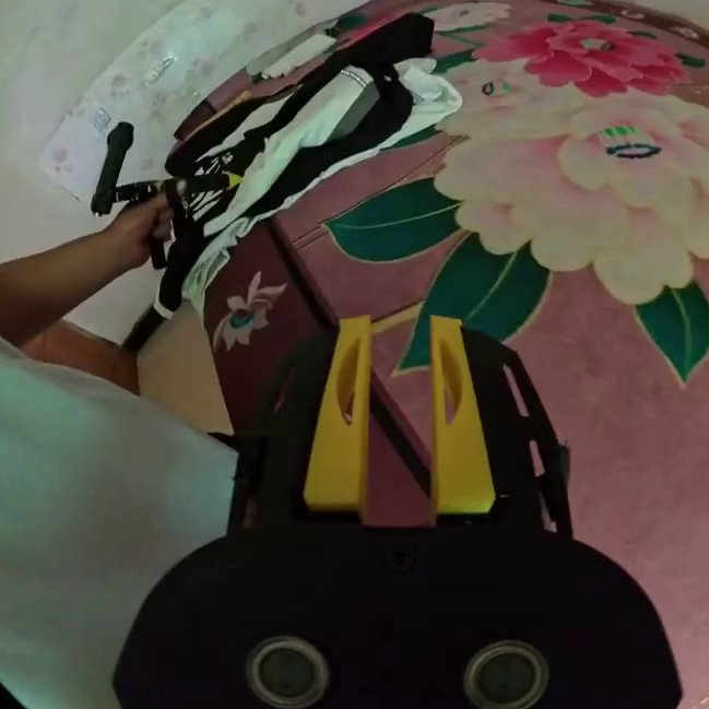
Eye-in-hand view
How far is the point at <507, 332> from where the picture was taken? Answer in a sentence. Measured from the camera, the point at <507, 332> is 30.2 centimetres away.
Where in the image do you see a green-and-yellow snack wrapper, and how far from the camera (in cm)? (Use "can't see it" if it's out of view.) can't see it
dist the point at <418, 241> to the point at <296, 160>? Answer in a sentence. The point at <296, 160> lies at a distance from the point at <418, 241> of about 35.3 centimetres.
